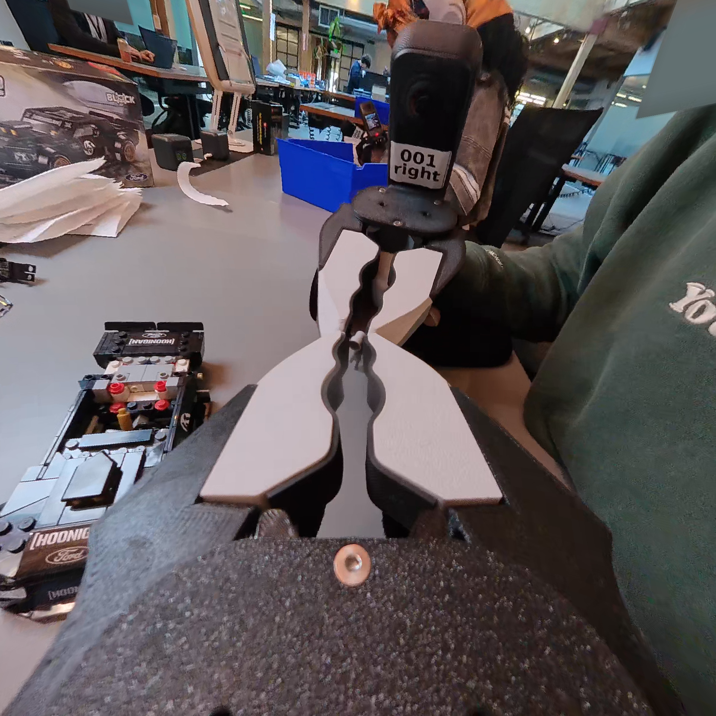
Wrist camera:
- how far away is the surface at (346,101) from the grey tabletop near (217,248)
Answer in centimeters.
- 368.3 cm.
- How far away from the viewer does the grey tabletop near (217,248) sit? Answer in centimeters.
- 40.3 cm.
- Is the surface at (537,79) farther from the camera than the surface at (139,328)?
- Yes.
